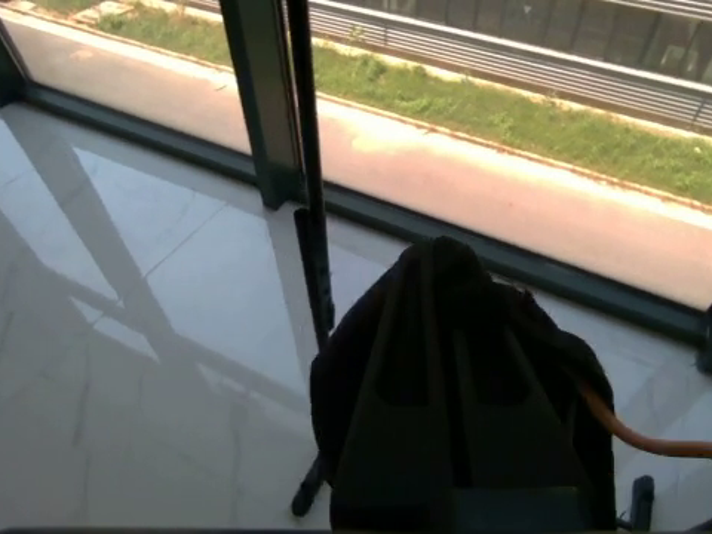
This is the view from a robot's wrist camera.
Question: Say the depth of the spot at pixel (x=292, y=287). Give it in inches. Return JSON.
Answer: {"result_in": 47.7}

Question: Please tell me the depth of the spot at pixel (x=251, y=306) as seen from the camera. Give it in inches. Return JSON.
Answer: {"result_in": 46.5}

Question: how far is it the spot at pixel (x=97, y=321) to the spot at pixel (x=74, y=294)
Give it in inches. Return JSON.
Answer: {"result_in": 4.3}

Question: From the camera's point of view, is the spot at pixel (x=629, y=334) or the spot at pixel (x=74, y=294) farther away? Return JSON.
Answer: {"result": "spot at pixel (x=74, y=294)"}

